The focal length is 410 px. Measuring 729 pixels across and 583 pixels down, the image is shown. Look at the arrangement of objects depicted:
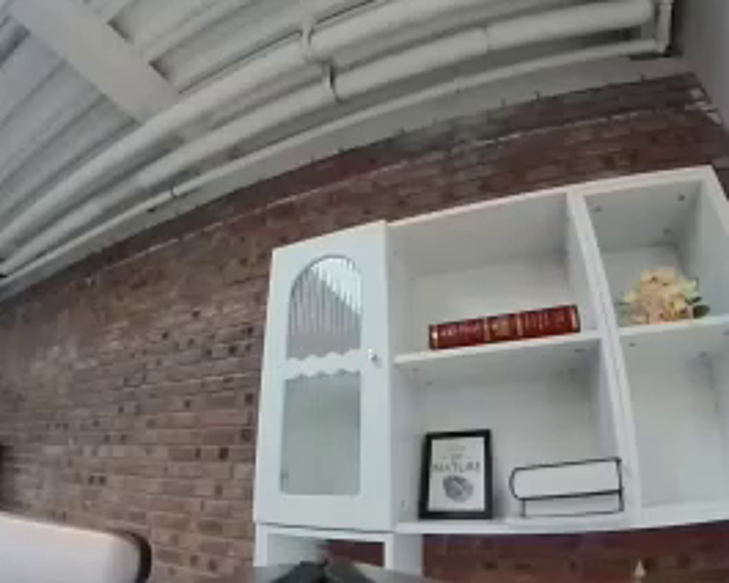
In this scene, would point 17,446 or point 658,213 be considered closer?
point 658,213

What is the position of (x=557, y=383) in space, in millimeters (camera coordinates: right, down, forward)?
(440, 199, 890)

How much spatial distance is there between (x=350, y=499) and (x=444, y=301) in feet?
1.896

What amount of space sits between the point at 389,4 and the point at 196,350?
131.2 cm

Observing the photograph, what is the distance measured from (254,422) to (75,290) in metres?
1.684

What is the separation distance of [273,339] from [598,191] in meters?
0.763

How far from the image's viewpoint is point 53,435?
1654mm

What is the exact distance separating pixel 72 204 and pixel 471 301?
2.128m

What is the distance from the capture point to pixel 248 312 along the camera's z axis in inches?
57.04

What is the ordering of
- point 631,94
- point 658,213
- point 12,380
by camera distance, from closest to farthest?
point 658,213, point 631,94, point 12,380

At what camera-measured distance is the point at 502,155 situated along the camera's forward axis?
1321 mm

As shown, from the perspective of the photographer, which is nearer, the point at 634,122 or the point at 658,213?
the point at 658,213

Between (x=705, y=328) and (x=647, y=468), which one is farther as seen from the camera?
(x=647, y=468)

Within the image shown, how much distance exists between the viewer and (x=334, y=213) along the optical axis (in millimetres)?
1498

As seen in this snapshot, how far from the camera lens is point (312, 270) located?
98.0 cm

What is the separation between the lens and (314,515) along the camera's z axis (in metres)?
0.702

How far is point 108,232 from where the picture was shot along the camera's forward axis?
6.935 feet

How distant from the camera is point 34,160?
202.7cm

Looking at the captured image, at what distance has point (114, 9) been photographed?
1.369 meters

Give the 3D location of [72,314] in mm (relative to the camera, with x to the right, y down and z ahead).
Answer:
(-1637, 84, 2038)

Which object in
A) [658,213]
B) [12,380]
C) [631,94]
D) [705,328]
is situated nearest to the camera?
[705,328]

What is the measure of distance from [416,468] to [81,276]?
7.533 ft

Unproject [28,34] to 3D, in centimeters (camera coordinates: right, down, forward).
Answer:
(-143.5, -121.1, 142.0)
